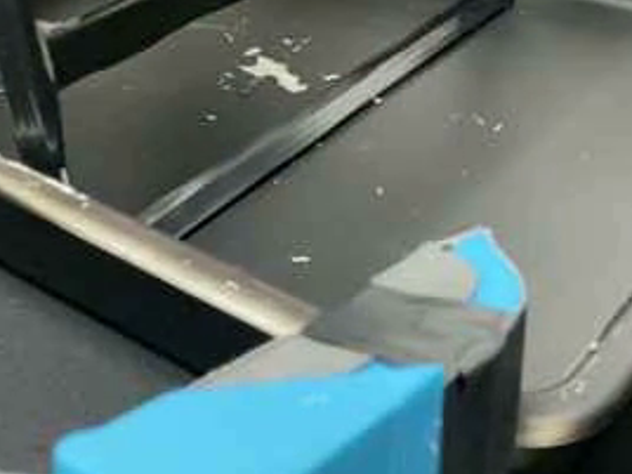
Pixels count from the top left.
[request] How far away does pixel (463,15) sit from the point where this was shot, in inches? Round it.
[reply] 15
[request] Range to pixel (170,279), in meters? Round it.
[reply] 0.21
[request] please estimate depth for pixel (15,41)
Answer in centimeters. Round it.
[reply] 23
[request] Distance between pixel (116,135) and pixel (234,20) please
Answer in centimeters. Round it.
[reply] 9
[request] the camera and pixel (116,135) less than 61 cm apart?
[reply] yes
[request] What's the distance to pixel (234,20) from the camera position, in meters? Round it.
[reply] 0.41
